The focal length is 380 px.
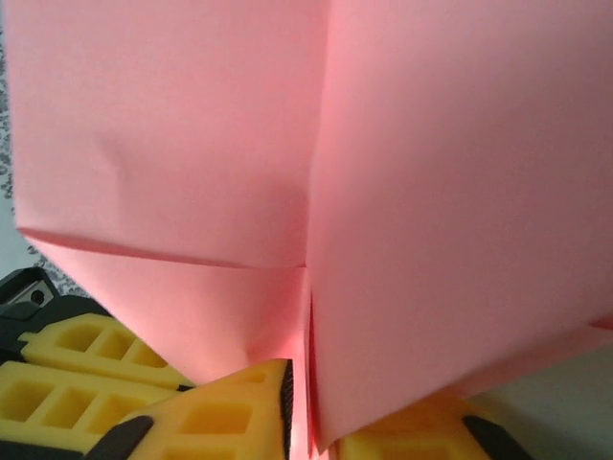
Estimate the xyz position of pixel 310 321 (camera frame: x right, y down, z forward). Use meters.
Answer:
(0.001, 0.020, 0.087)

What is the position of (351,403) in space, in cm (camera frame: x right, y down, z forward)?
(0.8, 3.0, 6.7)

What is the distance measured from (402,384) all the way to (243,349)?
0.142 ft

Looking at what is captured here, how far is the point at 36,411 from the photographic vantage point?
89 mm

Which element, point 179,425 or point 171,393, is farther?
point 171,393

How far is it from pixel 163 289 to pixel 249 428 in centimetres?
3.6

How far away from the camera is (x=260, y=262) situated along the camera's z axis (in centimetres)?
8.5

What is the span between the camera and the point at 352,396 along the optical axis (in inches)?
2.71

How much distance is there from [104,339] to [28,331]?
0.022 meters

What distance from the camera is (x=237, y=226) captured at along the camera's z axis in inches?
3.18

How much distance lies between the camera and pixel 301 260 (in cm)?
8.8

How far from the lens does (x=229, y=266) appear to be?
83 mm

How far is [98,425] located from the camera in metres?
0.090

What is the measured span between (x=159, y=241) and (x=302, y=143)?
36mm

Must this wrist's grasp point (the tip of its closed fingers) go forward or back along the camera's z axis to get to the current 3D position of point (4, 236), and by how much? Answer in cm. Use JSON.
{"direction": "forward", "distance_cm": 43.3}

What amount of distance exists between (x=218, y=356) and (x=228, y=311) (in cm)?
1.4

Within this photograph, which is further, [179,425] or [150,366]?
[150,366]

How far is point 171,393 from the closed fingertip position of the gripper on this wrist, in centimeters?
3.7

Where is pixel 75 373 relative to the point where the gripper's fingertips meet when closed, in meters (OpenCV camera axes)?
(-0.062, 0.002, 0.006)

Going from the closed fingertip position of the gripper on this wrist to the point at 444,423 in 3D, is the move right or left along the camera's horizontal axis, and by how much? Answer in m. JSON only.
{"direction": "right", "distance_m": 0.022}

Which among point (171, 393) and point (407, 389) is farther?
point (171, 393)

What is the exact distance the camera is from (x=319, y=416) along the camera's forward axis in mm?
79

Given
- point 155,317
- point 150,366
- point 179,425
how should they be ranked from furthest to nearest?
point 150,366
point 155,317
point 179,425

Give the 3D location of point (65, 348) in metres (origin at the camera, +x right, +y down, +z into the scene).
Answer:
(-0.070, 0.033, 0.108)

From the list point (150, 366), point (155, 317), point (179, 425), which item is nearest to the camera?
point (179, 425)

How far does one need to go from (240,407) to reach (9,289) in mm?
120

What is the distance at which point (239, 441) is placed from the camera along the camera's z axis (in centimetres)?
5.8
